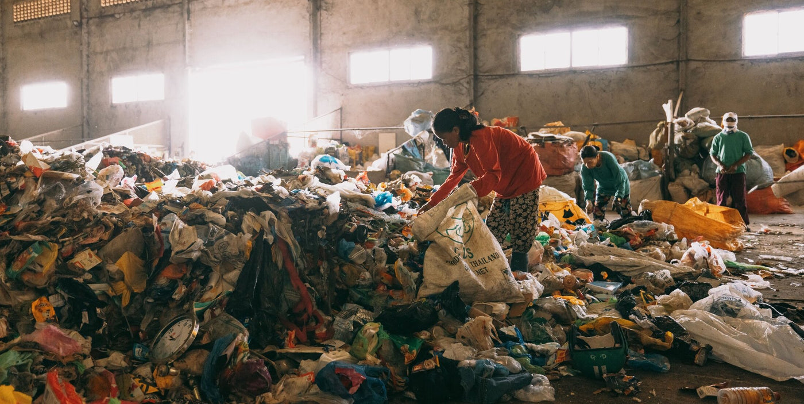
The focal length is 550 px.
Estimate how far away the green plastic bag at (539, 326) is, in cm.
337.1
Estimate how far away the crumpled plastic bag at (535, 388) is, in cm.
266.8
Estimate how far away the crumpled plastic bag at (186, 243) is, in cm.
324.2
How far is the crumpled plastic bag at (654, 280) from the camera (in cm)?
423.4
